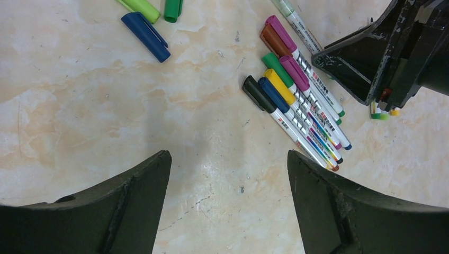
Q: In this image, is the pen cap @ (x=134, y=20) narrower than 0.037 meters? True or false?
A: true
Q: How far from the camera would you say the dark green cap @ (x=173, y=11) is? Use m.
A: 0.182 meters
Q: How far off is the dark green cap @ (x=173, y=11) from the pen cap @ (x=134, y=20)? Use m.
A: 0.033 meters
